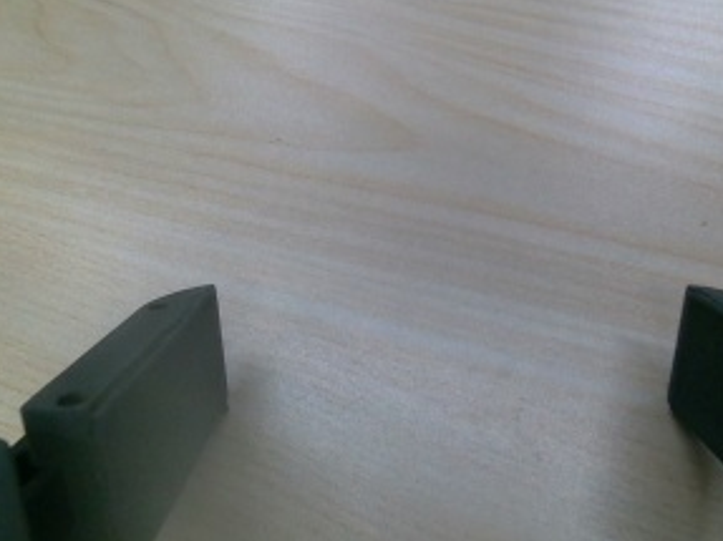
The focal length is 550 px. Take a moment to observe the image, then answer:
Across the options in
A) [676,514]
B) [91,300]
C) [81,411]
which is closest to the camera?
[81,411]

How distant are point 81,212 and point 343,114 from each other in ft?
0.26

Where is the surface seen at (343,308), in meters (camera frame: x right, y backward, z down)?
(-0.004, -0.140, 0.010)

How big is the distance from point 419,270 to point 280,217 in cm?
4.1

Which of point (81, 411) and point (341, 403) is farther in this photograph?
point (341, 403)

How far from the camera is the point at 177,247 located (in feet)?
0.50

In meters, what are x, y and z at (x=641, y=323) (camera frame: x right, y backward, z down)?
(0.070, -0.131, 0.013)

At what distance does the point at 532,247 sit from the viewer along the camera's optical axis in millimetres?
142

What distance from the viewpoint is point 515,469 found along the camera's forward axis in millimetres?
121

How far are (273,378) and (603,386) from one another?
8.0 cm

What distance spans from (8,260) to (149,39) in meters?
0.08

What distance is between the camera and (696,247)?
0.14 m

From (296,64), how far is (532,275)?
10.0 cm

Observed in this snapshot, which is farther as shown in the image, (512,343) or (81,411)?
(512,343)

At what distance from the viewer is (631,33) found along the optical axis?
16.9cm

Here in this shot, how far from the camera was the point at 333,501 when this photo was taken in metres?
0.12

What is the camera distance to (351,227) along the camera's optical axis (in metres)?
0.15

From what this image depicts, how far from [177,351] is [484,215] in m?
0.09

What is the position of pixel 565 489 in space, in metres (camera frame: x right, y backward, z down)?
(0.046, -0.118, 0.049)

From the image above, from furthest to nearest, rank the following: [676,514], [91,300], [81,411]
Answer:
1. [91,300]
2. [676,514]
3. [81,411]

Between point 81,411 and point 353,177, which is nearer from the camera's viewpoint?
point 81,411

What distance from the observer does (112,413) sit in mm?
69

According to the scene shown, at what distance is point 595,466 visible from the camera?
120mm
